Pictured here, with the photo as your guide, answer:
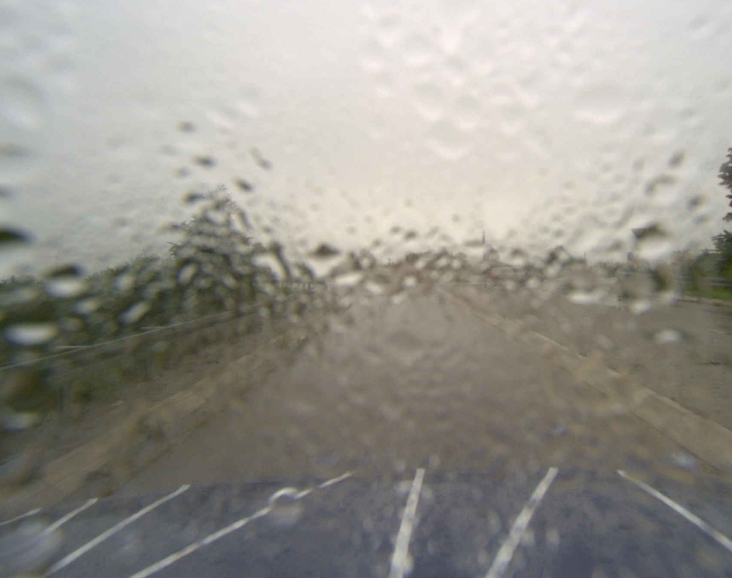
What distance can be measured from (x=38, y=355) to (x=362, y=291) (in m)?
23.7

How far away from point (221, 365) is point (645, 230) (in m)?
24.4

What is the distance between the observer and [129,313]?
810 inches

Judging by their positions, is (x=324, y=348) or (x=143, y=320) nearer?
(x=324, y=348)

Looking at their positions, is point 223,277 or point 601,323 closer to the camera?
point 601,323

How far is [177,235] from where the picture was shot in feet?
73.9

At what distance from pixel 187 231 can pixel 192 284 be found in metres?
2.88

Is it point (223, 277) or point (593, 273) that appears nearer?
point (223, 277)

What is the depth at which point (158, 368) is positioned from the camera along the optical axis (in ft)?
22.0

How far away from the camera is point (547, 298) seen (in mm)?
15079

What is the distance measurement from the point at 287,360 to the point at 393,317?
18.9 ft

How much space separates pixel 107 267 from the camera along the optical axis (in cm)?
3015

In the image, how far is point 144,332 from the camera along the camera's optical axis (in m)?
20.6

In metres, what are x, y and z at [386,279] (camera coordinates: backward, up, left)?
(-35.81, 0.85, -2.13)

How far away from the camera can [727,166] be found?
24067mm

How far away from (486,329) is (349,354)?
3.82 metres

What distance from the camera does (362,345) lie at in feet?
28.5

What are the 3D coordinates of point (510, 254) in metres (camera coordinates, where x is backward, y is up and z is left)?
(-34.27, 3.16, -13.43)

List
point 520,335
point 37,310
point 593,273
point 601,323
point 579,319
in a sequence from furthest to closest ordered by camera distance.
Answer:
point 593,273
point 37,310
point 579,319
point 601,323
point 520,335

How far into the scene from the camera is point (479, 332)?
914cm

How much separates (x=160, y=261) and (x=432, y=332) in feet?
74.4

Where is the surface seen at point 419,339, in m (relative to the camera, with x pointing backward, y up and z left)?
(-8.72, -1.13, -1.25)

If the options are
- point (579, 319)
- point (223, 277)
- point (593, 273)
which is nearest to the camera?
point (579, 319)
